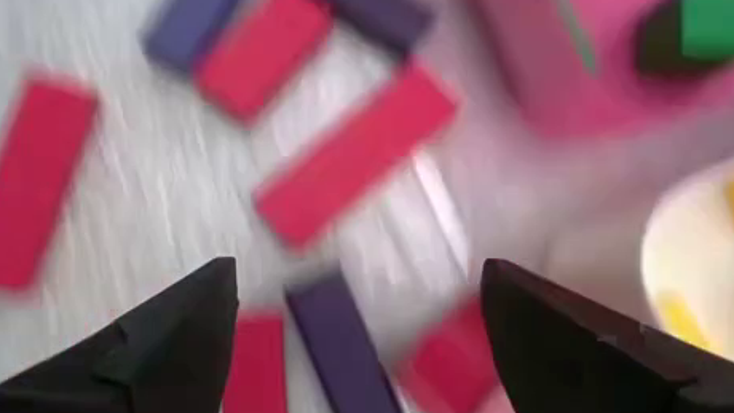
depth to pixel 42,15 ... 221 mm.
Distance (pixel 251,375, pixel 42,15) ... 187 mm.
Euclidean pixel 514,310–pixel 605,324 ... 17 mm.
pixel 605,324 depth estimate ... 79 mm.
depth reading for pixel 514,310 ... 94 mm.
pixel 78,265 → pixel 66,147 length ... 50 mm.
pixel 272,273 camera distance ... 215 mm.
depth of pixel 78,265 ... 209 mm.
